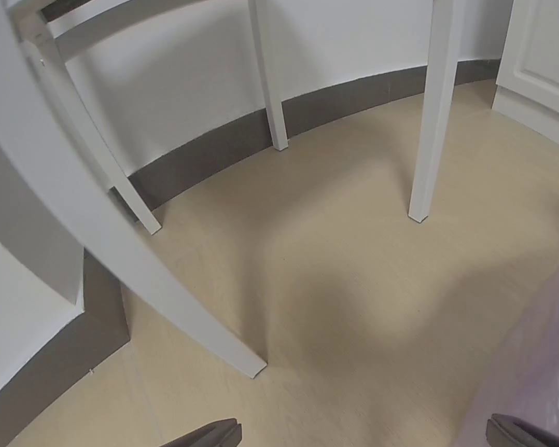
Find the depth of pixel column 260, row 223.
476 mm

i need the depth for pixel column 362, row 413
225 mm

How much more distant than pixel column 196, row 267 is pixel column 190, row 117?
112 mm

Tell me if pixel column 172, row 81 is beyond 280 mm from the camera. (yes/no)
yes

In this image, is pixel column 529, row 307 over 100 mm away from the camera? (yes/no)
yes

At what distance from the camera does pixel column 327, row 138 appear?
645 mm

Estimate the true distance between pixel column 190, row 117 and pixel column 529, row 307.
675 mm

